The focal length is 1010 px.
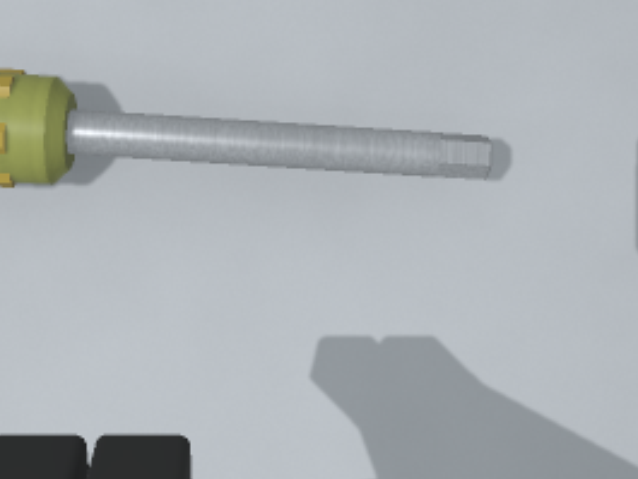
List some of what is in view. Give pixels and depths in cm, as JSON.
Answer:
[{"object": "screwdriver", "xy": [46, 131], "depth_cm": 18.3}]

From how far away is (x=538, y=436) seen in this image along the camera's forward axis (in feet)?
0.673

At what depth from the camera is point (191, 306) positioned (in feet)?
0.664

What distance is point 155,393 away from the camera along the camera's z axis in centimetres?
20.0

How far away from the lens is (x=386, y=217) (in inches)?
8.14
